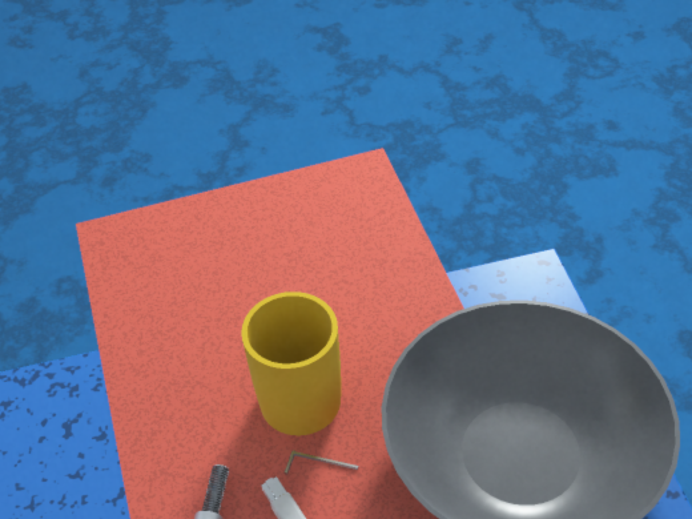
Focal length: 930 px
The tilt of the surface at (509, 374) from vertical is 55 deg.
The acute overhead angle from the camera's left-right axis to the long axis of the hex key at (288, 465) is 16 deg.
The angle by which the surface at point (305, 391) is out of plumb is 1 deg.
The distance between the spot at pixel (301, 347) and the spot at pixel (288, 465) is 8cm.
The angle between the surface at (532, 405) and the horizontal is 4 deg.
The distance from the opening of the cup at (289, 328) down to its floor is 8cm.
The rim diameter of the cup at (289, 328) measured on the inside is 5cm.
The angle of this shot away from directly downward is 42 deg.
